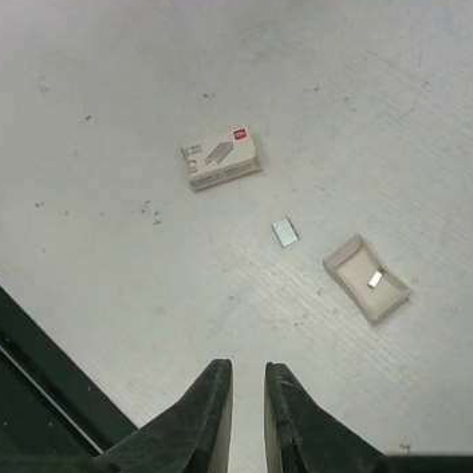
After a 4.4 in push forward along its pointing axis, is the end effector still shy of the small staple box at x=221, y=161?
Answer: Yes
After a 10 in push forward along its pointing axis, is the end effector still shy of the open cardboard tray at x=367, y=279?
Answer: No
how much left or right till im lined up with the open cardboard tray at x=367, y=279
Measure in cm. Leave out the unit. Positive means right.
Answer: 8
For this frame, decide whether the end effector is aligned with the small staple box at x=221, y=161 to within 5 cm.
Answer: No
